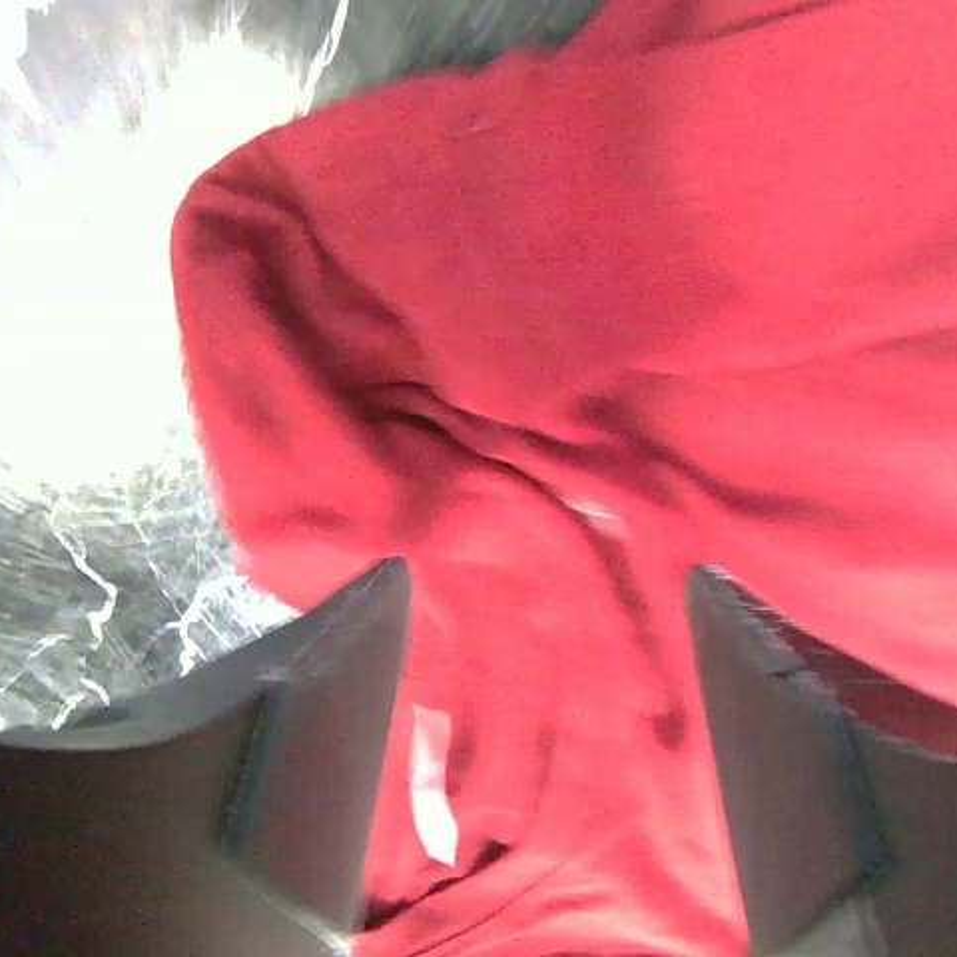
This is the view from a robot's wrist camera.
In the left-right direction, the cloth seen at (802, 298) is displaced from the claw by 0.057 meters to the right.
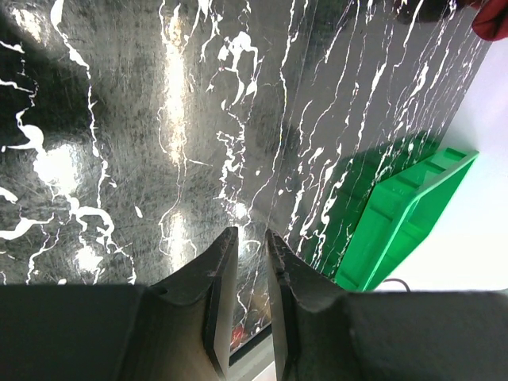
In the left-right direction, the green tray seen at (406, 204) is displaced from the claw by 0.214 meters to the right.
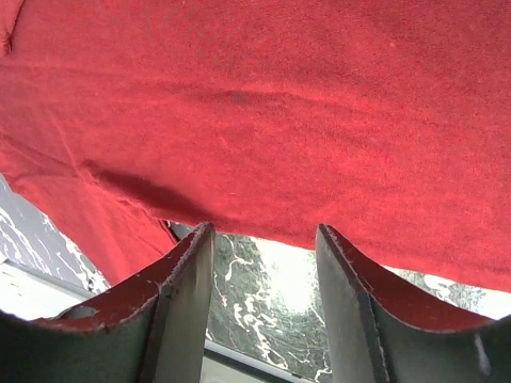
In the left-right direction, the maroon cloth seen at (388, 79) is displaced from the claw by 0.060 meters to the right.
